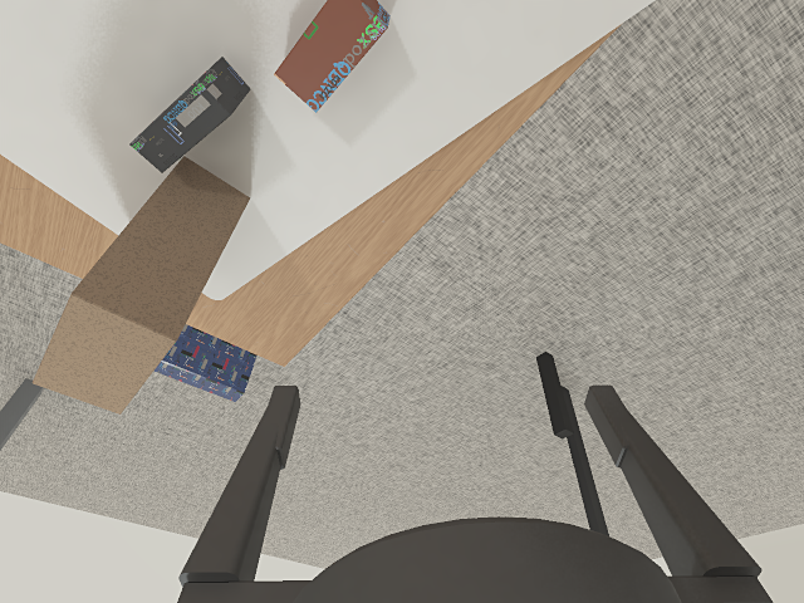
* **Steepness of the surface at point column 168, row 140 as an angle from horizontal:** 0 degrees
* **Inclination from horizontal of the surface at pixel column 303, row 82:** 0 degrees
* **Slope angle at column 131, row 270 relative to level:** 90 degrees
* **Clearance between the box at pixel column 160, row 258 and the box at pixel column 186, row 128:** 1.2 centimetres
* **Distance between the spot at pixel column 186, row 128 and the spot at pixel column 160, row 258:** 9.3 centimetres
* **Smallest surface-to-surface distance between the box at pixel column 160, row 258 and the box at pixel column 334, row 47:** 12.1 centimetres
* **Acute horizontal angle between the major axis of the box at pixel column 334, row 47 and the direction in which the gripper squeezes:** 47 degrees
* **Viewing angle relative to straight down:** 45 degrees
